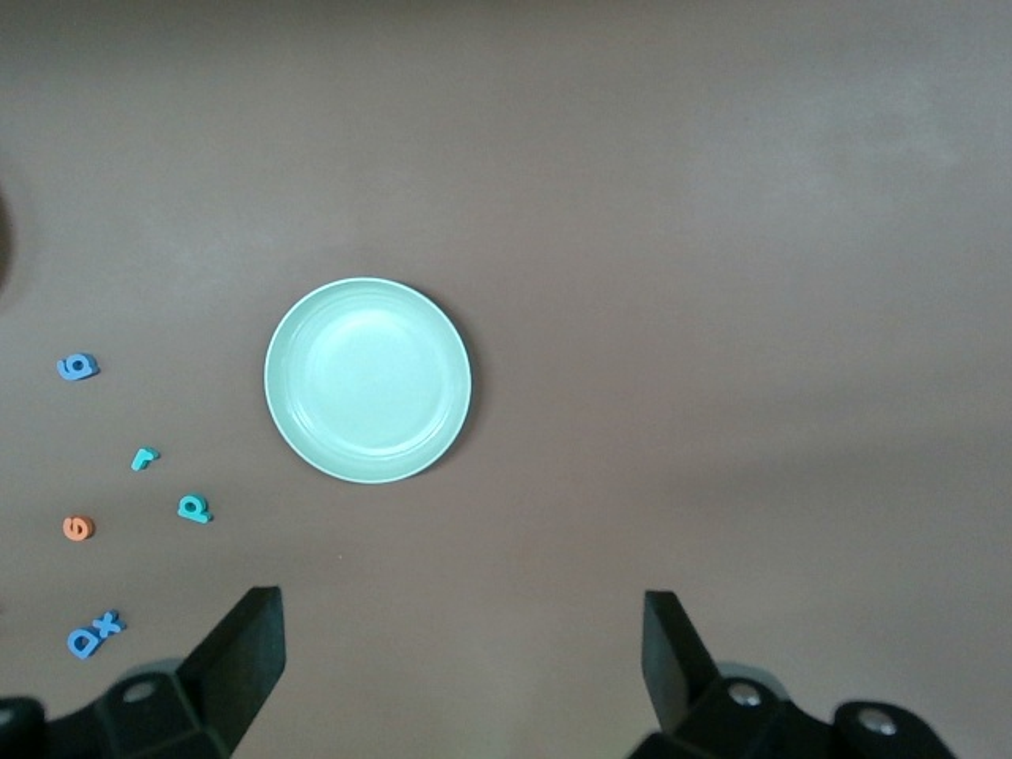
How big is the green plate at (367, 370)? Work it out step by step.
Actual size ≈ 19.8 cm
Edges: (264, 381), (470, 381)
Size in pixels = 470 − 264 = 206 px
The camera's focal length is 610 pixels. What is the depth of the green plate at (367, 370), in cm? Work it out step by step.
Distance = focal length × actual size ÷ size in pixels = 610 × 19.8 ÷ 206 = 58.6 cm
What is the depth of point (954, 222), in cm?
57.5
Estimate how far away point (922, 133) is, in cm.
56.4
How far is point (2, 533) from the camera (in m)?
0.64
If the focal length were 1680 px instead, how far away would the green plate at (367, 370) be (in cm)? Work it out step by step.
Distance = focal length × actual size ÷ size in pixels = 1680 × 19.8 ÷ 206 = 161.5 cm
